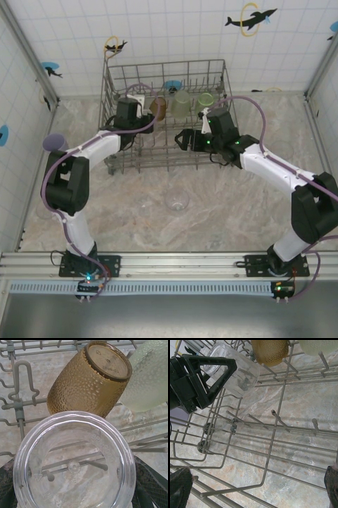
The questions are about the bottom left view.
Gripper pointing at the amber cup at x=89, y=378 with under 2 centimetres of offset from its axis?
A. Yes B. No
B
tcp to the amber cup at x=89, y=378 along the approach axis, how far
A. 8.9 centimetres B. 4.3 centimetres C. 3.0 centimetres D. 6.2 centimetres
D
